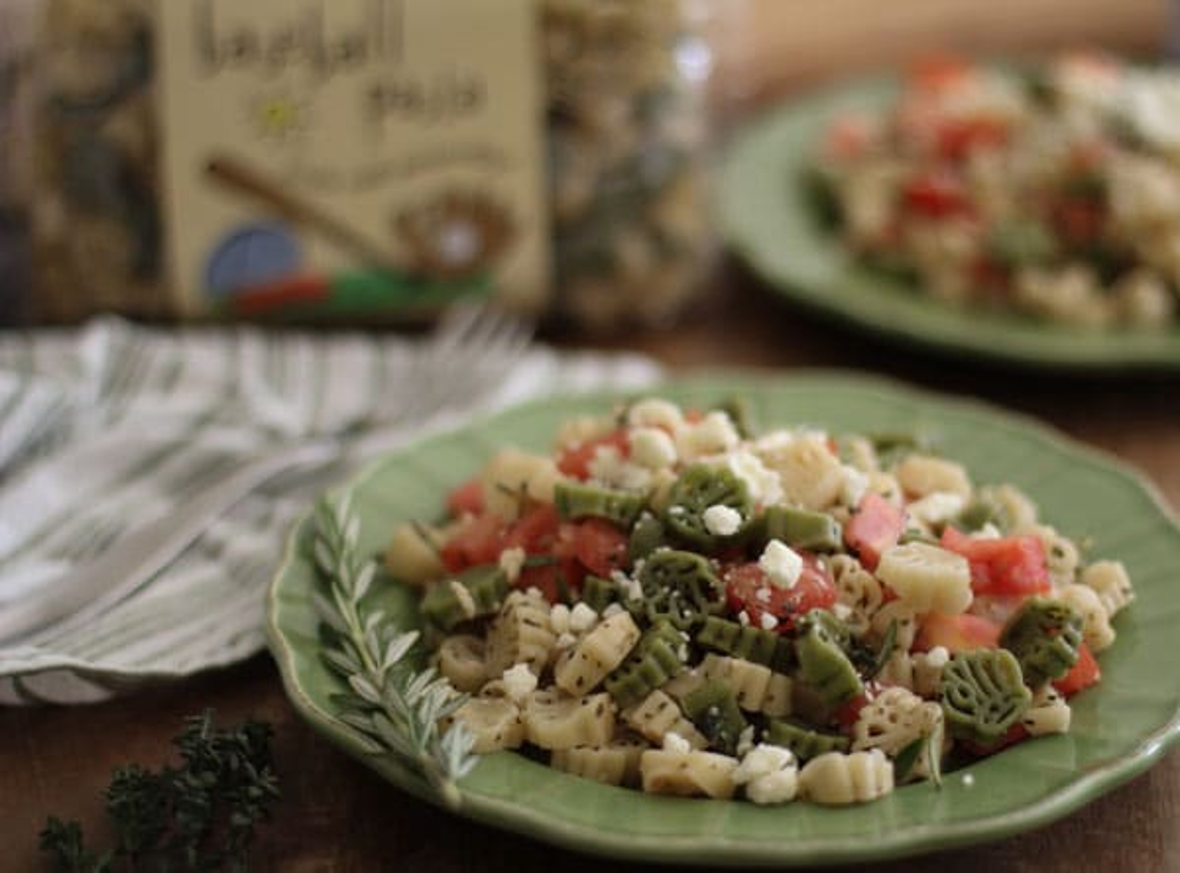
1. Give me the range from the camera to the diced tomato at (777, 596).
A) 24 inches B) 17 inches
A
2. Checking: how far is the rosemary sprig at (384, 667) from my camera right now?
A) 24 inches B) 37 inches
A
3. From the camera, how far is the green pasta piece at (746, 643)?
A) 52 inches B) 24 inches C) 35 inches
B
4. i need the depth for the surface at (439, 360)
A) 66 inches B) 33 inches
B
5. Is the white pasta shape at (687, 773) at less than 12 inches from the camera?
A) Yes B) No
B
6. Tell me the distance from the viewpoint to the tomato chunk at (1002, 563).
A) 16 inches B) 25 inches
B
